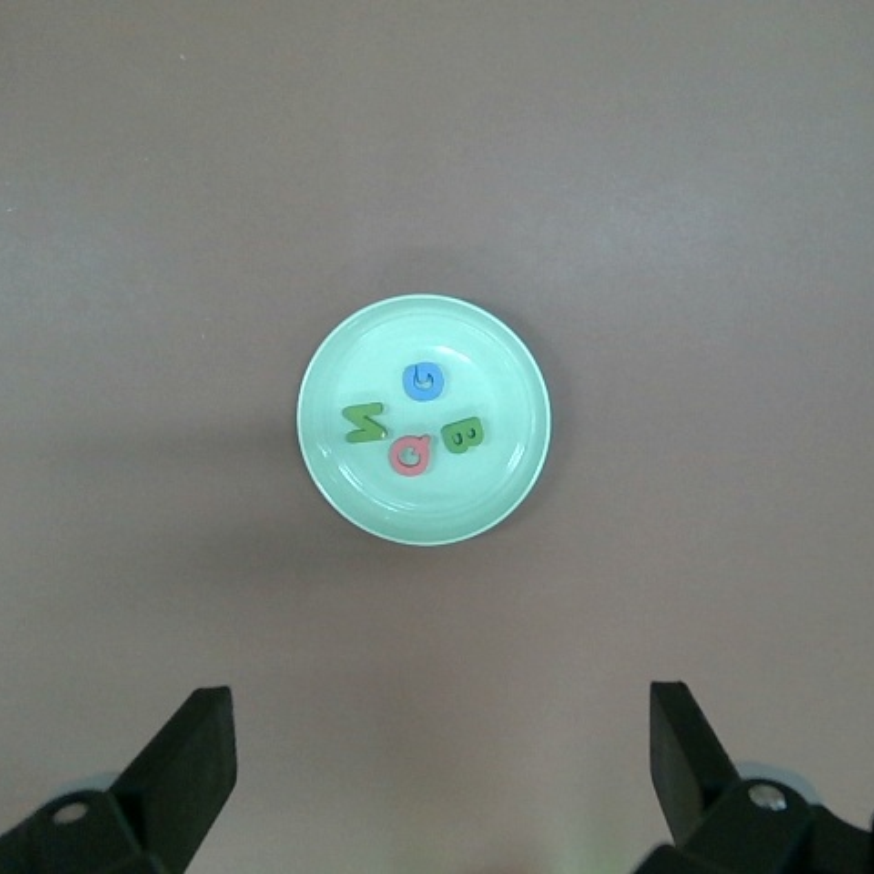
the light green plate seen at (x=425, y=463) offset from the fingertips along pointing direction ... 16.4 inches.
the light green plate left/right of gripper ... Left.
